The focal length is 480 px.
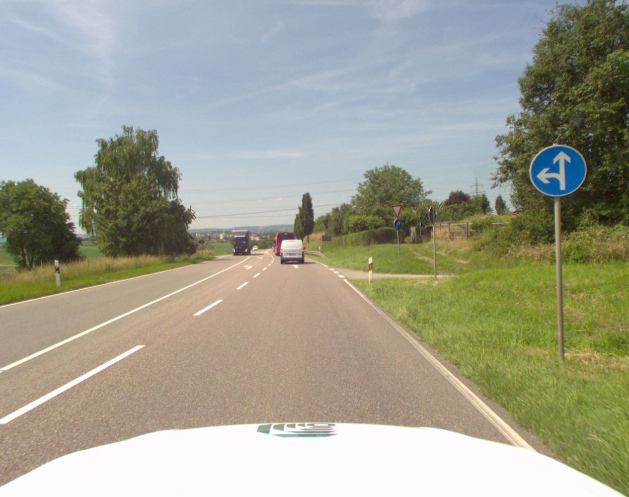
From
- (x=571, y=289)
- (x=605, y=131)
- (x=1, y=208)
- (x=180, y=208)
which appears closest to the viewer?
(x=571, y=289)

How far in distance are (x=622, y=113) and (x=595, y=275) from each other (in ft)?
45.6

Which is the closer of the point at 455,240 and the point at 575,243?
the point at 575,243

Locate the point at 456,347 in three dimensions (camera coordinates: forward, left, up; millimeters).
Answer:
(6497, -1854, -1284)

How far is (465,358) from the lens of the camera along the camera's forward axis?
5.92 metres

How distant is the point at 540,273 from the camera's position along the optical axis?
531 inches

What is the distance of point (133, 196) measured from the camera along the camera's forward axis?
4274cm

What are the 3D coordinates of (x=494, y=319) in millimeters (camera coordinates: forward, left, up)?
(8136, -2935, -1153)

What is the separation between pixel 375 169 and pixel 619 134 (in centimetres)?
5548

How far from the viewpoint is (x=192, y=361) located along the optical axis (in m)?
6.35

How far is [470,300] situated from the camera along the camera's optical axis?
10.7 metres

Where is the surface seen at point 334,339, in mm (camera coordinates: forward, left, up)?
(7752, -284, -1436)

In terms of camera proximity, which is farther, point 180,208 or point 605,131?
point 180,208

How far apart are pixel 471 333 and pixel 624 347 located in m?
1.91

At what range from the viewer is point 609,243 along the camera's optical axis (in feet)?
60.5

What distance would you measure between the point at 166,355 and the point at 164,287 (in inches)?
480

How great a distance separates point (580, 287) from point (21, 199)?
217 feet

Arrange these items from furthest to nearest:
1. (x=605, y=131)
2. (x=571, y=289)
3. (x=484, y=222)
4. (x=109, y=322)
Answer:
(x=484, y=222) > (x=605, y=131) > (x=571, y=289) > (x=109, y=322)

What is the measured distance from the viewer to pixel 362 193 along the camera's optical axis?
78.6 m

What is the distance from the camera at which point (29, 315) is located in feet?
37.0

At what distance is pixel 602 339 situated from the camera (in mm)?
6923

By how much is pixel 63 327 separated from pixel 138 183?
37092 millimetres
